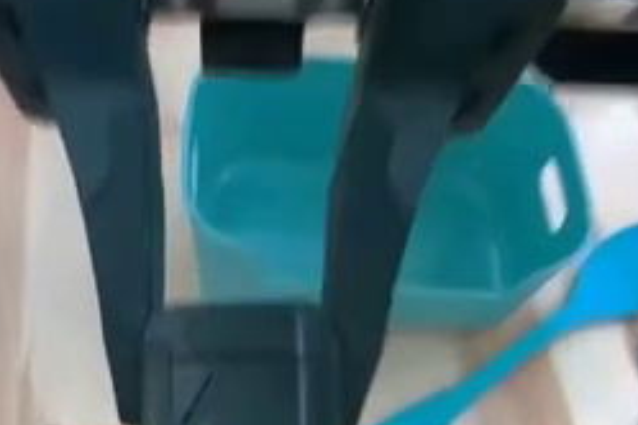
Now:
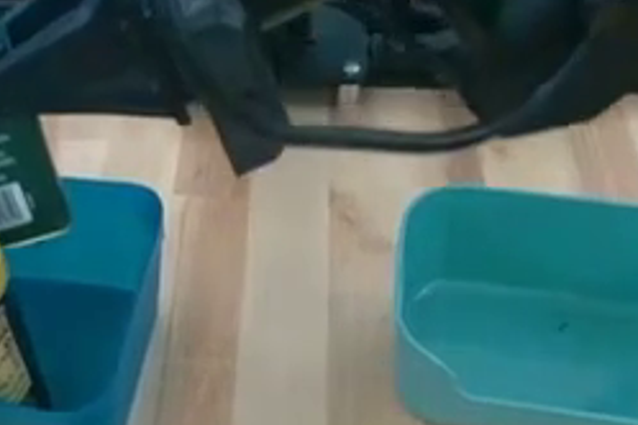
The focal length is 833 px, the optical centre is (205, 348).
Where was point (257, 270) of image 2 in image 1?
[43, 164]
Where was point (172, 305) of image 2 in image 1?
out of view
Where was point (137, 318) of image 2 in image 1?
out of view
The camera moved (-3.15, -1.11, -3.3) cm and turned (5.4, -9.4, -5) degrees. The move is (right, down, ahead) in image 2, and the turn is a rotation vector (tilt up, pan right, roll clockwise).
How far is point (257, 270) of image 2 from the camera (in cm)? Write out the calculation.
Match in image 1: (43, 164)
Lens distortion: small
Corrected for the turn = (43, 164) rotated by (-5.4, 9.4, 5) degrees = (196, 240)
Disparity in x = 196 - 257 = -61 px
Pixels from centre = 196 - 205 = -9 px
Depth = (focal length * move right - pixels from centre * move ahead) / disparity = (833 * (-3.15) - (-9) * (-3.3)) / (-61) = (-2623.95 - 29.7) / (-61) = -2653.65 / (-61) = 43.5 cm
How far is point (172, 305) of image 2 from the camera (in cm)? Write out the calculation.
Match in image 1: out of view, so can't triangulate
Depth: about 42.6 cm
